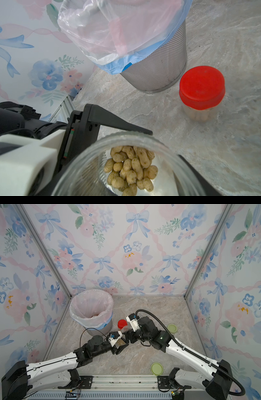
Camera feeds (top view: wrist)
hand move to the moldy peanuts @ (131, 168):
0 mm to the right / 3 mm down / 4 mm back.
